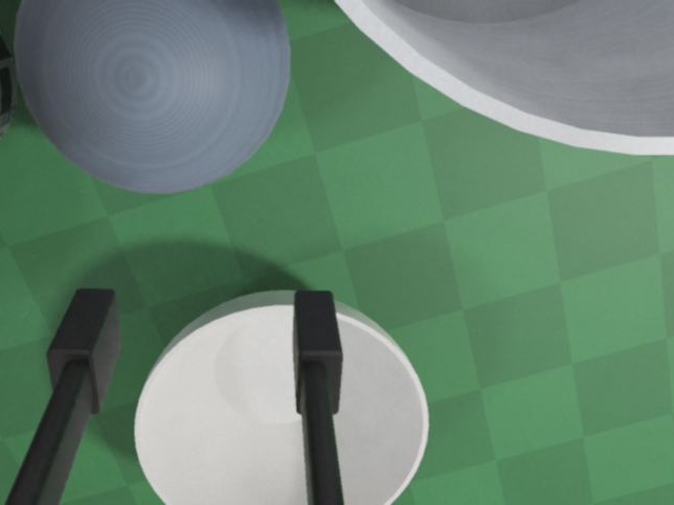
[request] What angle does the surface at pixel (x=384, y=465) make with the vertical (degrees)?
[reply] approximately 17°
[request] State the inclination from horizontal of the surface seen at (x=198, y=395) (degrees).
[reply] approximately 44°
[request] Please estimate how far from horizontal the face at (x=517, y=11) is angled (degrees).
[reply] approximately 0°
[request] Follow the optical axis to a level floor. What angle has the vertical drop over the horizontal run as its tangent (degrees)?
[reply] approximately 67°
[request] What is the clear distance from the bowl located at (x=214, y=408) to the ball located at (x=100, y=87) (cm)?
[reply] approximately 3.7 cm
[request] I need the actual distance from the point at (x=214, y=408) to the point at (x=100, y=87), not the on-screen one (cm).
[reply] approximately 13.6 cm
